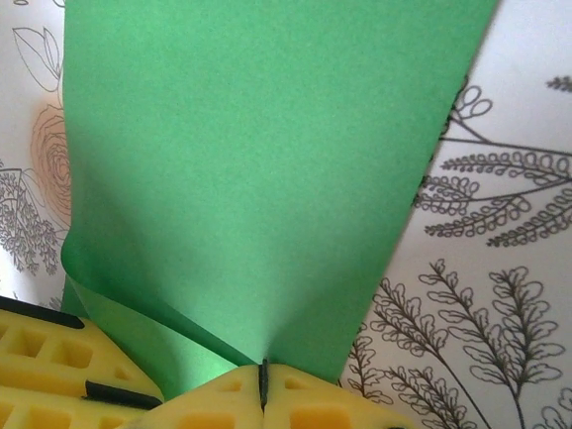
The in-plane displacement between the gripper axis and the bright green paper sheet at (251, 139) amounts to 0.002m to the left and 0.056m up.
